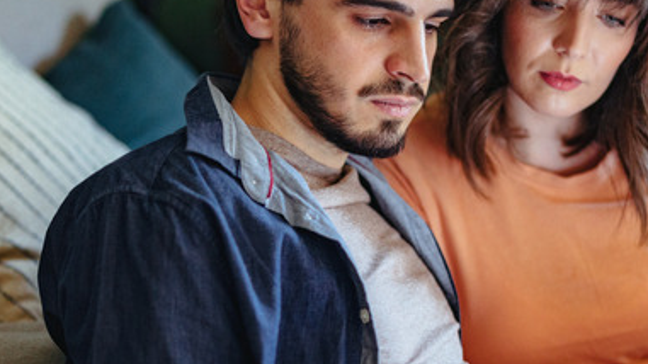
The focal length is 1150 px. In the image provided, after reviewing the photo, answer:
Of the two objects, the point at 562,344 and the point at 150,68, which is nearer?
the point at 562,344

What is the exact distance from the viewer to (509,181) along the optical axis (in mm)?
1287

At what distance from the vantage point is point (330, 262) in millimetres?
931

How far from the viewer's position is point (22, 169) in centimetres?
131

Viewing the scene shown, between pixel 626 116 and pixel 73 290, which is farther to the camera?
pixel 626 116

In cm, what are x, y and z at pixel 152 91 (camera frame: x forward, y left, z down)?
(179, 27, -14)

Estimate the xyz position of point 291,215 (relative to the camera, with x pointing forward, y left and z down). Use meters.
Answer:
(0.93, 0.03, 0.03)

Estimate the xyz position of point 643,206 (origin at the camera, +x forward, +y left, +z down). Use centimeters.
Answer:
(129, -35, 3)

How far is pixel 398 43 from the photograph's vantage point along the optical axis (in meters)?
0.97

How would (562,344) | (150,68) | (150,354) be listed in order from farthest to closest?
1. (150,68)
2. (562,344)
3. (150,354)

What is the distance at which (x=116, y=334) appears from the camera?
806mm

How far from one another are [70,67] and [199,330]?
1008 mm

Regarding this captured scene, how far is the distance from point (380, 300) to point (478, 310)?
0.26 m

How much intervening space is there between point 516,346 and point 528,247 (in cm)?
11

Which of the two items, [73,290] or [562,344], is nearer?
[73,290]

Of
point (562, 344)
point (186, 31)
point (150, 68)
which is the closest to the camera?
point (562, 344)

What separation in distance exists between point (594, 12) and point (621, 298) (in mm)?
313

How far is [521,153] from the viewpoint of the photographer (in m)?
1.31

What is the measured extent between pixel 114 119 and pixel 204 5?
1.39m

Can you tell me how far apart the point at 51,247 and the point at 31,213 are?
0.38m

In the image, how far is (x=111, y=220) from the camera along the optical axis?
2.76 feet

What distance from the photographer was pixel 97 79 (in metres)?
1.73

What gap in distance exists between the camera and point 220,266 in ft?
2.79
